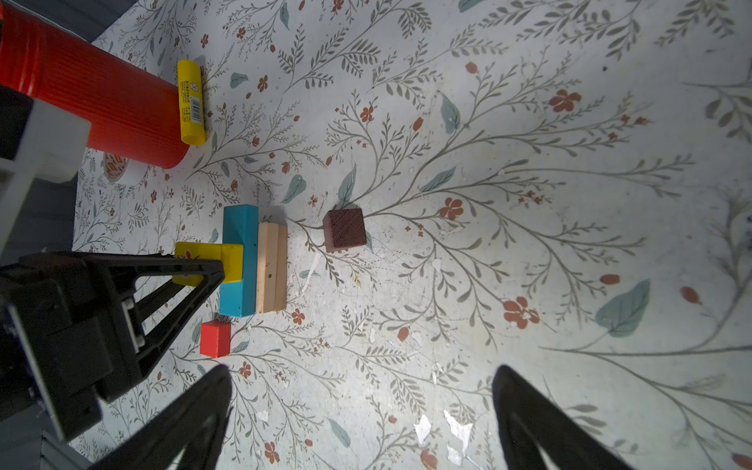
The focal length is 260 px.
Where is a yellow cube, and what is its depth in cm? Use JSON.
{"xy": [189, 250], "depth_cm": 20.4}
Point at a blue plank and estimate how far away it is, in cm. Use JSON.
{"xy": [241, 216], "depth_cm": 22.8}
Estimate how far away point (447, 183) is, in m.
0.193
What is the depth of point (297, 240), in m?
0.254
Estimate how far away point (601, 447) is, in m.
0.062
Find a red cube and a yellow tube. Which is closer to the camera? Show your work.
Red cube: at (215, 330), depth ≈ 27.6 cm
Yellow tube: at (189, 72), depth ≈ 32.6 cm
Comparison: 27.6 < 32.6
Closer to the camera: red cube
